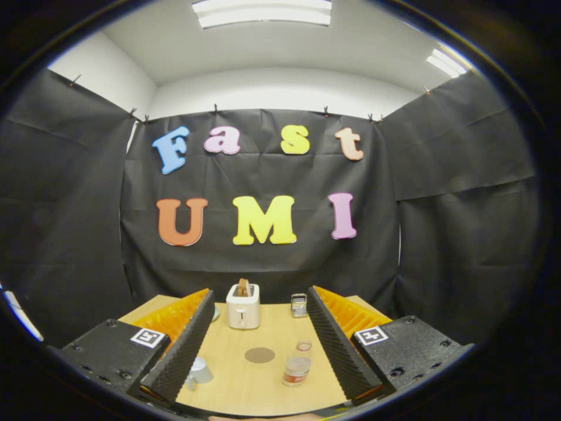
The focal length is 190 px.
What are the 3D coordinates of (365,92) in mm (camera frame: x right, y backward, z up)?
(938, -1481, 1417)

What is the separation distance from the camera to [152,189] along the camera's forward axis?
3.382ft

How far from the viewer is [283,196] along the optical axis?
1097 millimetres

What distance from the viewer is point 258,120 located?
3.931 ft

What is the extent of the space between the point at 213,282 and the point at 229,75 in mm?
2178

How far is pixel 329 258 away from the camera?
1.042 meters

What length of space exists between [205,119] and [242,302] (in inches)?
52.68

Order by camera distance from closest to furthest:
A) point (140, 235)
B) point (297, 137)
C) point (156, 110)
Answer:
point (140, 235), point (297, 137), point (156, 110)

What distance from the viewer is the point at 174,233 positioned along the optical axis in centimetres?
98.6

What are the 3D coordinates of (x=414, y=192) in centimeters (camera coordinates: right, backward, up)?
(86.3, -100.1, 13.8)

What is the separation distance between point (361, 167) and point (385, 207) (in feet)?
1.125

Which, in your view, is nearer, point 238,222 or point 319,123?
point 238,222

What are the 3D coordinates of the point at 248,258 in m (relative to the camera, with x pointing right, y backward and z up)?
(-0.172, -0.998, -0.300)

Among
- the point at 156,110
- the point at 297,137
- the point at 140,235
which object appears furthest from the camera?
the point at 156,110

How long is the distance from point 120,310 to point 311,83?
8.652ft

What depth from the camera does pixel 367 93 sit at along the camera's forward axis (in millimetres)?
1475

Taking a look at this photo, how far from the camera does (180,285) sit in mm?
926

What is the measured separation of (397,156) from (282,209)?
3.068 ft

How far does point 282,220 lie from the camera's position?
1.063 meters

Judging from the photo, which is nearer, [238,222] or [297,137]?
[238,222]

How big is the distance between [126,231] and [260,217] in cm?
86.4

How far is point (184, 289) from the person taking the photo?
924 millimetres

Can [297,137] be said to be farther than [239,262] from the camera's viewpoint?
Yes
